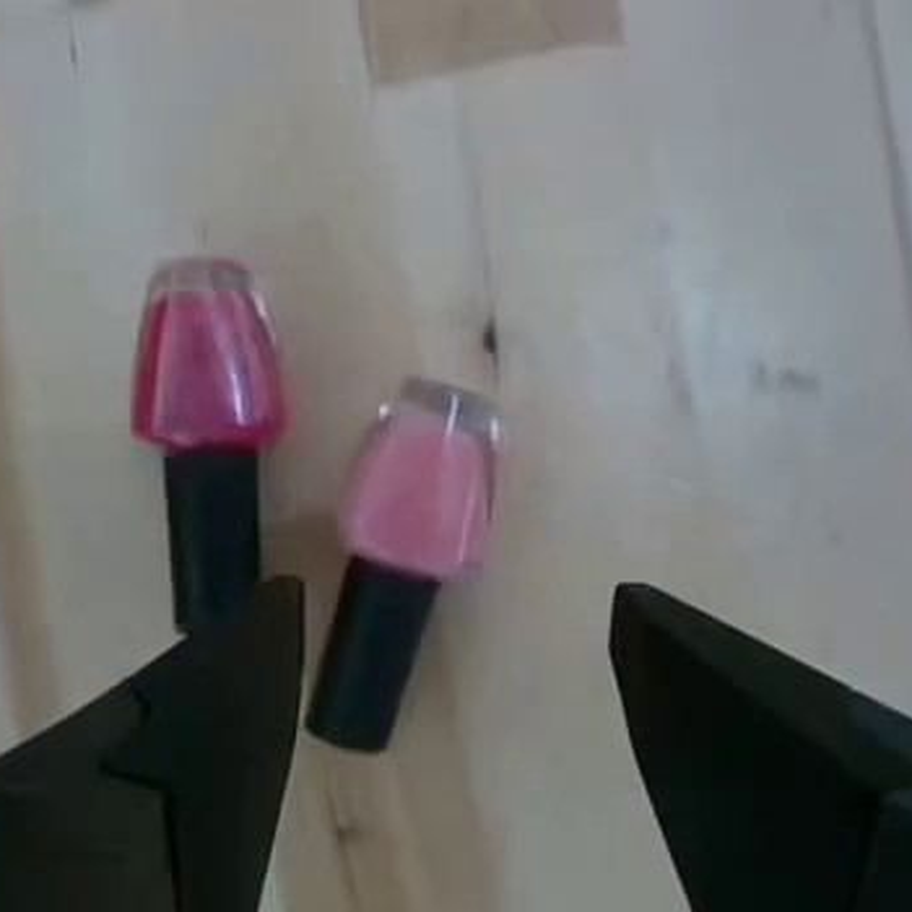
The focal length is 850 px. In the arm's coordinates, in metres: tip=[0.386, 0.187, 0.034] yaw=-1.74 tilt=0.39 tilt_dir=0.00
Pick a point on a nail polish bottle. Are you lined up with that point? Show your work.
Nail polish bottle: pixel (417, 507)
Spot straight below the gripper: (451, 582)
Offset right in the picture ≈ -0.006 m
Offset up in the picture ≈ 0.013 m
Picture right, in the arm's axes = (cos(yaw), sin(yaw)) = (cos(-1.74), sin(-1.74)) = (-0.168, -0.986)
Picture up, in the arm's axes = (-sin(yaw), cos(yaw)) = (0.986, -0.168)
Move = offset right × picture right + offset up × picture up = -0.006 × (-0.168, -0.986) + 0.013 × (0.986, -0.168) = (0.014, 0.004) m
Goal = tip + move = (0.386, 0.187) + (0.014, 0.004) = (0.400, 0.191) m
Distance to move = √(0.014² + 0.004²) = 0.015 m
Lined up (within 0.02 m)? 0.015 < 0.02, so yes
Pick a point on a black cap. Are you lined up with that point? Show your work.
Black cap: pixel (383, 614)
Spot straight below the gripper: (451, 582)
Offset right in the picture ≈ -0.012 m
Offset up in the picture ≈ -0.006 m
Picture right, in the arm's axes = (cos(yaw), sin(yaw)) = (cos(-1.74), sin(-1.74)) = (-0.168, -0.986)
Picture up, in the arm's axes = (-sin(yaw), cos(yaw)) = (0.986, -0.168)
Move = offset right × picture right + offset up × picture up = -0.012 × (-0.168, -0.986) + (-0.006) × (0.986, -0.168) = (-0.004, 0.013) m
Goal = tip + move = (0.386, 0.187) + (-0.004, 0.013) = (0.382, 0.200) m
Distance to move = √((-0.004)² + 0.013²) = 0.014 m
Lined up (within 0.02 m)? 0.014 < 0.02, so yes
